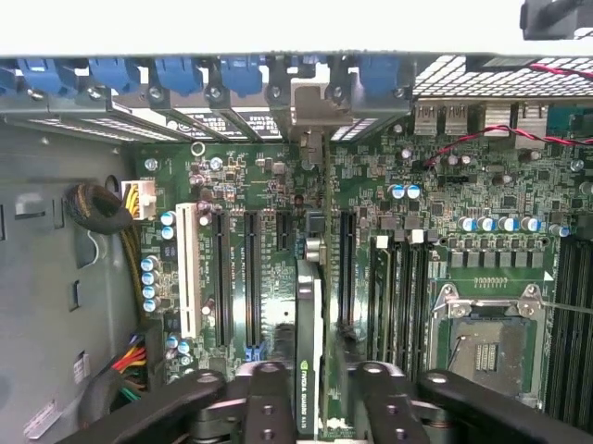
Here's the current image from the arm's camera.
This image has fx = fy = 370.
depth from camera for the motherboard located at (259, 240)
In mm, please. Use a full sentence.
The motherboard located at (259, 240) appears at a camera distance of 235 millimeters.
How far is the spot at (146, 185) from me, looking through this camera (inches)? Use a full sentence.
Relative to the camera, the spot at (146, 185) sits at a depth of 8.6 inches.
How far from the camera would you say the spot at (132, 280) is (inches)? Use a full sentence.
The estimated depth of the spot at (132, 280) from the camera is 9.5 inches.
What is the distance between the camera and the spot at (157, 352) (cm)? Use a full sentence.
The spot at (157, 352) appears at a camera distance of 23.4 centimeters.
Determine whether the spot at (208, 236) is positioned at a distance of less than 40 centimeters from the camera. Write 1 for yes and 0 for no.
1
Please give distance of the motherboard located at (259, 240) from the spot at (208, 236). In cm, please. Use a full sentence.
A string stretched from the motherboard located at (259, 240) to the spot at (208, 236) would measure 3.3 centimeters.
